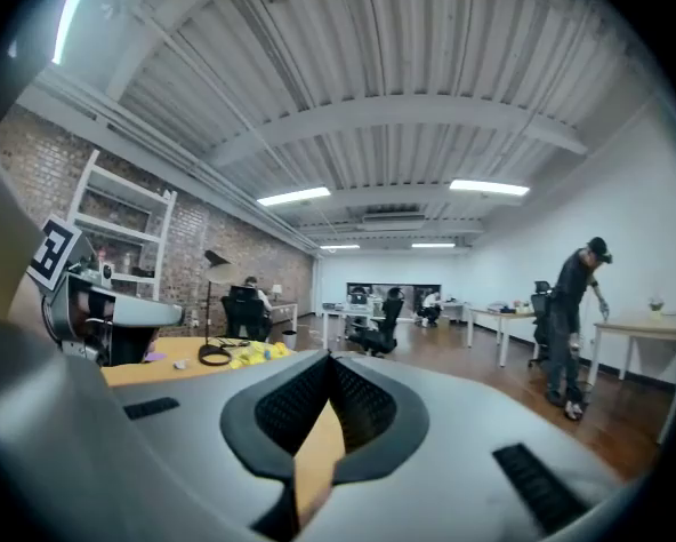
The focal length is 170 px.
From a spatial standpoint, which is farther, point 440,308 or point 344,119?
point 440,308

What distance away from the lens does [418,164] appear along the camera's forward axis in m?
2.290

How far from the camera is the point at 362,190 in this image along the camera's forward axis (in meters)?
3.031

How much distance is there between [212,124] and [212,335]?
3166 mm

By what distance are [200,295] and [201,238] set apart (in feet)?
3.023

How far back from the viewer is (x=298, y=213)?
4.240m

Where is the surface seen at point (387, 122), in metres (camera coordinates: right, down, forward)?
(0.500, -1.424, 1.343)

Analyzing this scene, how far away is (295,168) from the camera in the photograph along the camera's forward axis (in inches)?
99.45

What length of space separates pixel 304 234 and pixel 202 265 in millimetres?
3269

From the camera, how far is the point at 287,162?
7.792 feet

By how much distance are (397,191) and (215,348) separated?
3285mm

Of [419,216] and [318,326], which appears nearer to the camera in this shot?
[419,216]

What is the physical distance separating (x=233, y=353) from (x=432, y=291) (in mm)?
6078

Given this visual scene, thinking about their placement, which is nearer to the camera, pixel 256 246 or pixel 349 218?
pixel 256 246

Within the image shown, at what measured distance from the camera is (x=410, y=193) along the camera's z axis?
2816 mm

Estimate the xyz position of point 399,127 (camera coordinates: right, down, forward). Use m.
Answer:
(0.758, -1.713, 1.673)

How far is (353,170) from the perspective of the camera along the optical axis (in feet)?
8.500

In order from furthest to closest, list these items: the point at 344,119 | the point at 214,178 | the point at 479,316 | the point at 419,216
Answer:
the point at 479,316 → the point at 419,216 → the point at 214,178 → the point at 344,119

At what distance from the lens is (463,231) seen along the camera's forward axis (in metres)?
4.132

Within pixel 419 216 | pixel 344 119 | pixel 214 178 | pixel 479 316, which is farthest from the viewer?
pixel 479 316

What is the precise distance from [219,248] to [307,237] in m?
3.099

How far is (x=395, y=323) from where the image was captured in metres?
2.061

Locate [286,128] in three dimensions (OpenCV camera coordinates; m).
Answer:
(-0.562, -1.599, 1.557)
